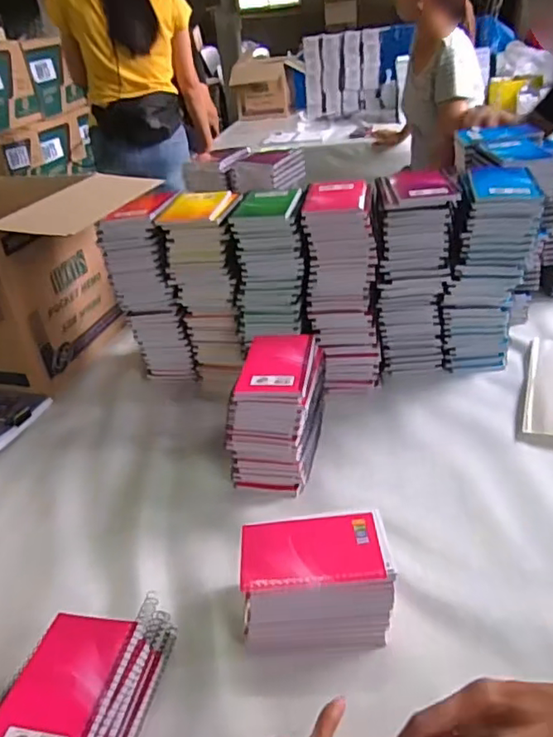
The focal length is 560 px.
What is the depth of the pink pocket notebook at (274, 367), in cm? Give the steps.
Edge pixels: (234, 396), (313, 337)
True span ≈ 12.3 cm
Apparent span = √((313 − 234)² + (396 − 337)²) = 99 px
Distance from the camera = focal length × true span / apparent span = 560 × 12.3 / 99 = 69.6 cm
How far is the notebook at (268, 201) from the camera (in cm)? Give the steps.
Edge pixels: (236, 208), (298, 202)
True span ≈ 8.9 cm
Apparent span = √((298 − 236)² + (208 − 202)²) = 62 px
Distance from the camera = focal length × true span / apparent span = 560 × 8.9 / 62 = 80.4 cm
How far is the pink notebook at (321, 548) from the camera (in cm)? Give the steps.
Edge pixels: (240, 559), (380, 545)
True span ≈ 13.4 cm
Apparent span = √((380 − 240)² + (559 − 545)²) = 141 px
Distance from the camera = focal length × true span / apparent span = 560 × 13.4 / 141 = 53.2 cm
